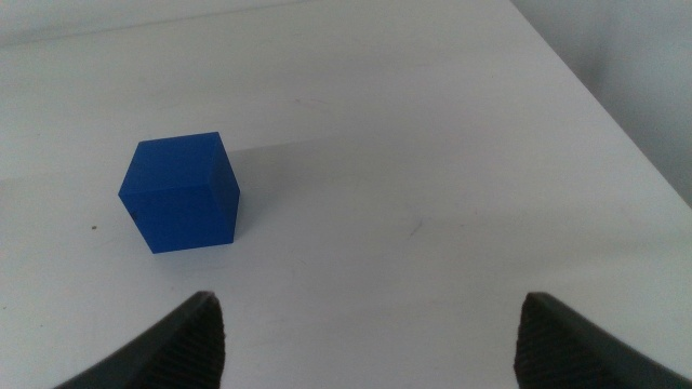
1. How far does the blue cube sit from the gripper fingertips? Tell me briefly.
0.189 m away.
